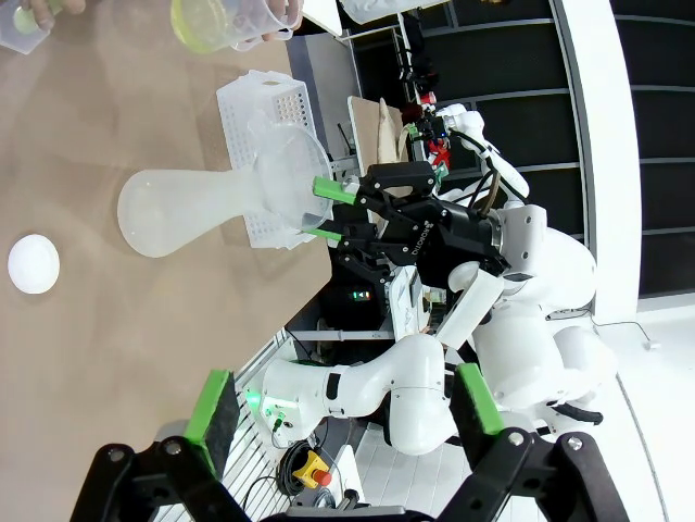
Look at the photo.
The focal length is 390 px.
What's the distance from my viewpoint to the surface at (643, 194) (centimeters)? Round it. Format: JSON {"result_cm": 368}
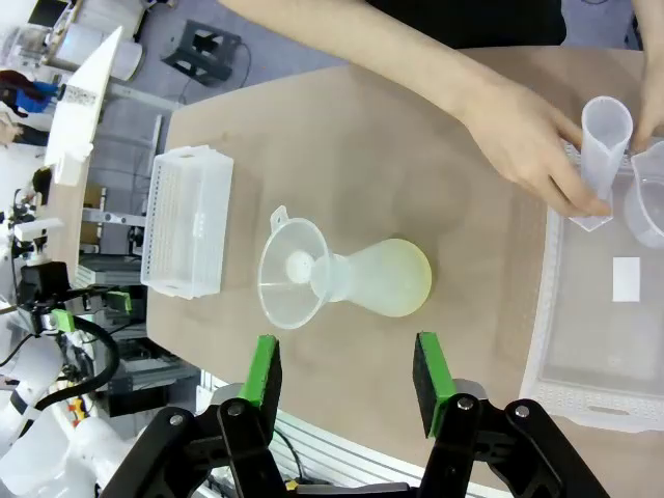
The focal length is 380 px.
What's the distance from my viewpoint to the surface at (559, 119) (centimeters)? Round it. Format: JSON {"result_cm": 28}
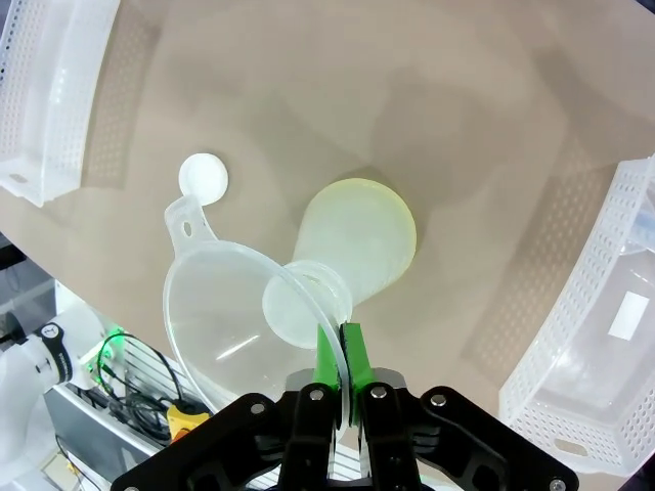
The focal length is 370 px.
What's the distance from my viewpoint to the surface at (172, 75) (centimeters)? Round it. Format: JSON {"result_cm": 34}
